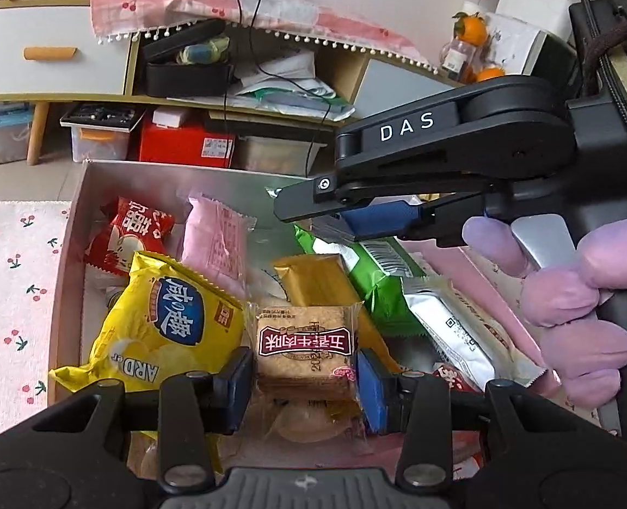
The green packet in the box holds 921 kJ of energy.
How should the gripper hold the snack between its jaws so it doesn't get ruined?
It should squeeze gently and evenly from both sides, since too much force could crush the food or burst the wrapper.
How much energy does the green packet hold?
The green packet holds 921 kJ of energy.
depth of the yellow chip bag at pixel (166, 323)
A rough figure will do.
Depth: 14 centimetres.
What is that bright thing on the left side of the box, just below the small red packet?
It's a yellow snack bag with a blue label and Chinese writing on it.
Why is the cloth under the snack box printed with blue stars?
It isn't printed with blue stars; the pale cloth has little red cherries with green leaves on it.
